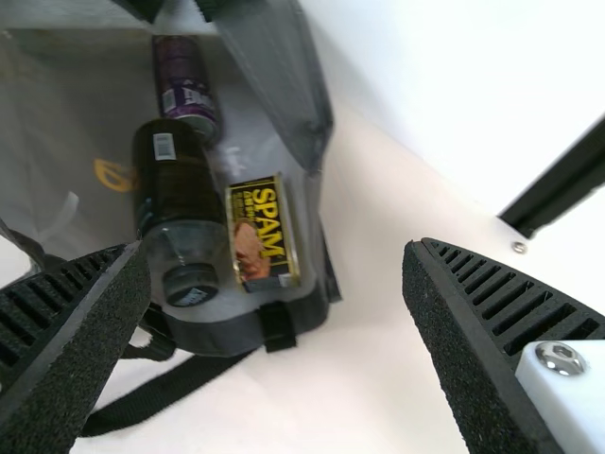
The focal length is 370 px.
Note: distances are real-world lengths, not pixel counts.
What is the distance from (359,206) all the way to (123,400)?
26.8 cm

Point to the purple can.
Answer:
[187,79]

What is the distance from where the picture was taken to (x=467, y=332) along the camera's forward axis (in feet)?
0.242

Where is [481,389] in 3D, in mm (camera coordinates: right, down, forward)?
(32, 29, 66)

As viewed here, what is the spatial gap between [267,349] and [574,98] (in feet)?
1.048

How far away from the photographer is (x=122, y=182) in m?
0.346

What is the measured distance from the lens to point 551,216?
36.8cm

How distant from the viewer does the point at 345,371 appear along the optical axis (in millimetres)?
300

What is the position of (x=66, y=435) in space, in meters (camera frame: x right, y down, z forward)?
(-0.045, 0.040, 0.070)

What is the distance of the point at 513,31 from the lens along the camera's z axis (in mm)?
299

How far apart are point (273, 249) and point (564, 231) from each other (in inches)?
11.62

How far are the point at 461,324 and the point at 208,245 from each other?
23.0 cm

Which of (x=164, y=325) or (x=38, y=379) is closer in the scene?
(x=38, y=379)

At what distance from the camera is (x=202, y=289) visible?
270 millimetres

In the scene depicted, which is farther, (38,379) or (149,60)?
(149,60)

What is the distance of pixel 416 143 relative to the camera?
432mm

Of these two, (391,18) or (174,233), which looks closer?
(174,233)

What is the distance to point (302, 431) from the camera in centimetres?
27.2
